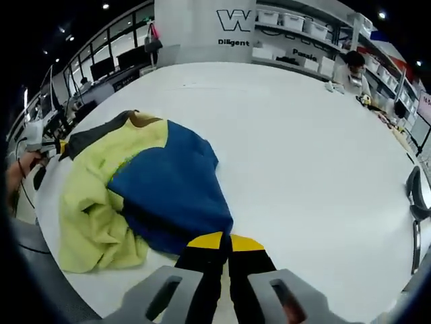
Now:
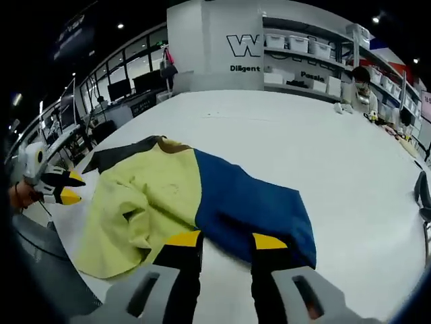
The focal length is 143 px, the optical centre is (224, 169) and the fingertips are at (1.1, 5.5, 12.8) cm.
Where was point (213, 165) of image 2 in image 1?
[185, 138]
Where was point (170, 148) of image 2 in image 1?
[142, 121]
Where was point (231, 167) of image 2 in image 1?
[201, 142]
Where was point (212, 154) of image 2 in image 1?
[186, 127]
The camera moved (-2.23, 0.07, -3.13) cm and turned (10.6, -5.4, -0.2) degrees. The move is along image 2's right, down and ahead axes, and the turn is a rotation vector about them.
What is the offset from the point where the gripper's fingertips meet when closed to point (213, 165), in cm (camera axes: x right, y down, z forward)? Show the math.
Same point in image 1: (185, 138)
Lens distortion: too large to triangulate
Depth by eye ≈ 25.2 cm
Right of the camera ≈ -1.8 cm
Down from the camera ≈ -0.6 cm
Offset = (right, down, depth) - fingertips = (-1.8, -0.6, 25.2) - (1.1, 5.5, 12.8) = (-2.9, -6.1, 12.4) cm
Is that point where the fingertips would close? no
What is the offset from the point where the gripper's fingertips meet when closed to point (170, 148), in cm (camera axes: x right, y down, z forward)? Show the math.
Same point in image 1: (142, 121)
Lens distortion: too large to triangulate
Depth by eye ≈ 29.9 cm
Right of the camera ≈ -11.9 cm
Down from the camera ≈ -4.7 cm
Offset = (right, down, depth) - fingertips = (-11.9, -4.7, 29.9) - (1.1, 5.5, 12.8) = (-13.0, -10.2, 17.1) cm
Is that point where the fingertips would close? no
